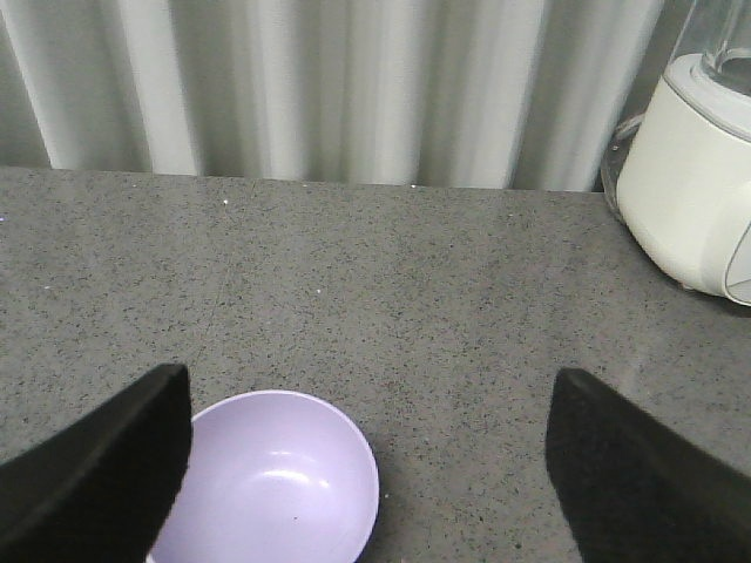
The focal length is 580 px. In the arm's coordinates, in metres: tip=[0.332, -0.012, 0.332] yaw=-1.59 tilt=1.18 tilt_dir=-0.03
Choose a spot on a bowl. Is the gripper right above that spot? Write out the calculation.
Bowl: at (279, 483)
Spot straight below the gripper: below the picture
Error right in the picture ≈ -0.049 m
Error up in the picture ≈ 0.110 m
Picture right, in the arm's axes = (cos(yaw), sin(yaw)) = (cos(-1.59), sin(-1.59)) = (-0.019, -1.000)
Picture up, in the arm's axes = (-sin(yaw), cos(yaw)) = (1.000, -0.019)
Move = error right * picture right + error up * picture up = -0.049 * (-0.019, -1.000) + 0.110 * (1.000, -0.019) = (0.111, 0.047) m
New position = tip + move = (0.332, -0.012) + (0.111, 0.047) = (0.443, 0.035) m
Length of the move = sqrt(0.111^2 + 0.047^2) = 0.121 m
Lined up (within 0.02 m)? 0.121 >= 0.02, so no
